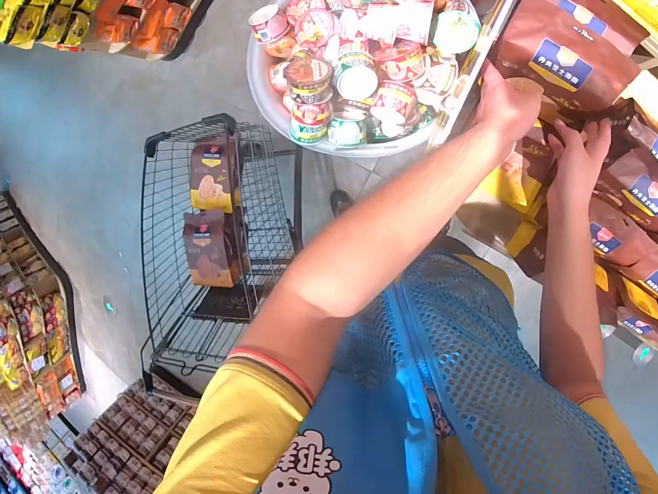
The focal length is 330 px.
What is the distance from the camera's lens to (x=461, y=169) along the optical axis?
0.275 m

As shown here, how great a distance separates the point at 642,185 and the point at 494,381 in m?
0.372

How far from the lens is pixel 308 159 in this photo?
1.586 meters

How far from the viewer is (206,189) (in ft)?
3.495

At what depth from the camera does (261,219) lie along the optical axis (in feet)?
3.554

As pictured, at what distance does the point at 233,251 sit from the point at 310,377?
0.885 m

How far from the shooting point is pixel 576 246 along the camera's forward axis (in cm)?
30.4

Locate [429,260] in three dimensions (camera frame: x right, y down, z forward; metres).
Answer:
(0.157, 0.020, 0.502)

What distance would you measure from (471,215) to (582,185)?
34.0 cm

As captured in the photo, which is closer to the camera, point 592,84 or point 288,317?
point 288,317

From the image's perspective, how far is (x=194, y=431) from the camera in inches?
7.64

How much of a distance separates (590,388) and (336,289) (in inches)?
13.74

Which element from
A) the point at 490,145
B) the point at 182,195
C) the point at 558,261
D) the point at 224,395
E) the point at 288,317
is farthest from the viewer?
the point at 182,195

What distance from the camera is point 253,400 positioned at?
0.204 m

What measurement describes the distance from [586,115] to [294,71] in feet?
1.880

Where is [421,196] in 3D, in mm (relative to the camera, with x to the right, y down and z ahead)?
(78, -44, 273)

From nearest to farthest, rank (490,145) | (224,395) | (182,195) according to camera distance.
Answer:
1. (224,395)
2. (490,145)
3. (182,195)

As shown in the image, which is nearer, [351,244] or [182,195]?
[351,244]

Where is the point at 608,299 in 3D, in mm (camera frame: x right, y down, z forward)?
(452, 81, 395)

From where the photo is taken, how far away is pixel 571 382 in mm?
304

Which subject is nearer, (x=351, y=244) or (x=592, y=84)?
(x=351, y=244)

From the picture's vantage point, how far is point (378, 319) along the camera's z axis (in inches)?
12.38

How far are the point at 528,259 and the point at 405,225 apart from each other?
386 mm
